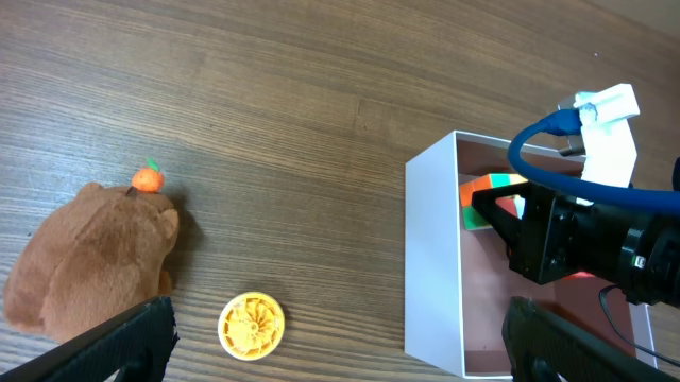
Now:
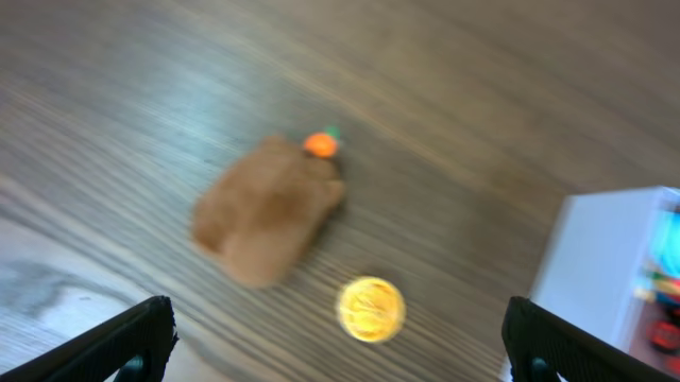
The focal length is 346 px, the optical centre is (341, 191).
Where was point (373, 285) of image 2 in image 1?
[245, 301]
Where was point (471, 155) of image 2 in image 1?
[314, 149]
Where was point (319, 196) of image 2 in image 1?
[147, 230]
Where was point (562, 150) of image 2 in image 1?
[395, 121]
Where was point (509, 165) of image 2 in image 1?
[352, 147]
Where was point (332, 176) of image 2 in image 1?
[164, 207]
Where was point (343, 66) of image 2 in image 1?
[162, 100]
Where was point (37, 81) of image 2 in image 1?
out of view
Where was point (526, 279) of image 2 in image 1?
[399, 245]
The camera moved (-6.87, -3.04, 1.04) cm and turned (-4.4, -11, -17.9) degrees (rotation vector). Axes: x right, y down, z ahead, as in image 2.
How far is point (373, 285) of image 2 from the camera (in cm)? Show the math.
In image 1: (245, 301)
Lens distortion: small
Corrected for the turn = (245, 301) rotated by (4.4, 11, 17.9) degrees = (291, 246)
Shift in x = 291 − 373 = -82 px
Pixels from centre = 291 − 341 = -50 px
Depth = (focal length × move right − pixels from centre × move ahead) / shift = (346 × (-6.87) − (-50) × 1.04) / (-82) = (-2377.02 − (-52)) / (-82) = -2325.02 / (-82) = 28.4 cm
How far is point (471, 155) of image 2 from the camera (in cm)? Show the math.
In image 1: (314, 149)
Lens distortion: small
Corrected for the turn = (314, 149) rotated by (4.4, 11, 17.9) degrees = (398, 126)
Shift in x = 398 − 471 = -73 px
Pixels from centre = 398 − 341 = 57 px
Depth = (focal length × move right − pixels from centre × move ahead) / shift = (346 × (-6.87) − 57 × 1.04) / (-73) = (-2377.02 − 59.28) / (-73) = -2436.3 / (-73) = 33.4 cm
